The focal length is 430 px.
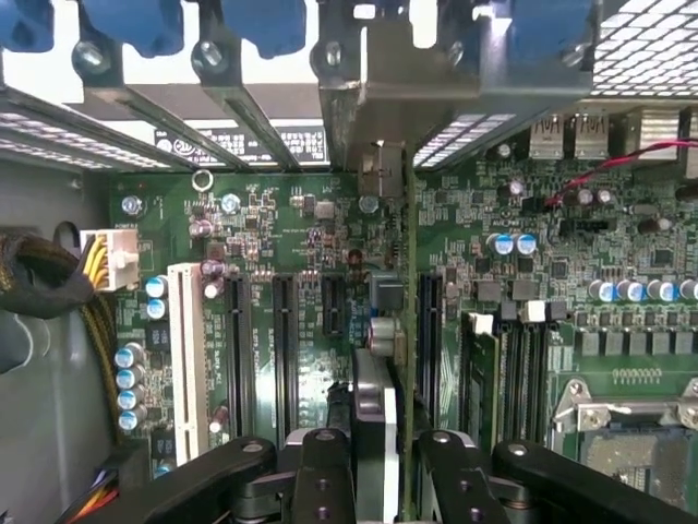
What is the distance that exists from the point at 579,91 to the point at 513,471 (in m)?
0.078

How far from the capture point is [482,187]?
0.183m

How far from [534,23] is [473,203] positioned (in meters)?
0.123

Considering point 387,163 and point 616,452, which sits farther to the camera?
point 616,452

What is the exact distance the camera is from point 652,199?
184 mm

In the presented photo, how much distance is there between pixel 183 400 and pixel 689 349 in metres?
0.217

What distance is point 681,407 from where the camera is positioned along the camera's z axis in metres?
0.189

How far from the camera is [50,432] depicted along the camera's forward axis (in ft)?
0.509

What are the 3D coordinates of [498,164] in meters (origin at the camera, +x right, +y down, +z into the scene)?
(0.064, -0.044, 0.182)

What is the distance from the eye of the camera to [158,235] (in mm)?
181

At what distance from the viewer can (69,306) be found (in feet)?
0.449

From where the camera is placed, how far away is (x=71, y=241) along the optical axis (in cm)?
17.0

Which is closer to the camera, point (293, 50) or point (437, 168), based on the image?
point (293, 50)

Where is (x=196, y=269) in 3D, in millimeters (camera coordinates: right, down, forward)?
(-62, 1, 177)

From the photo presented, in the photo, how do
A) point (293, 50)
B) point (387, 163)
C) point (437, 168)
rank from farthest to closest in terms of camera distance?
point (437, 168), point (387, 163), point (293, 50)

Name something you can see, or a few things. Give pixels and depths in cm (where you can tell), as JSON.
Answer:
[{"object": "gpu", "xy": [376, 420]}, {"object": "metal bracket", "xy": [383, 108], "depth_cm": 8.4}]

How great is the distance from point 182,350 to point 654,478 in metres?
0.217

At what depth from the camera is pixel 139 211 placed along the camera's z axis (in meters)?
0.180
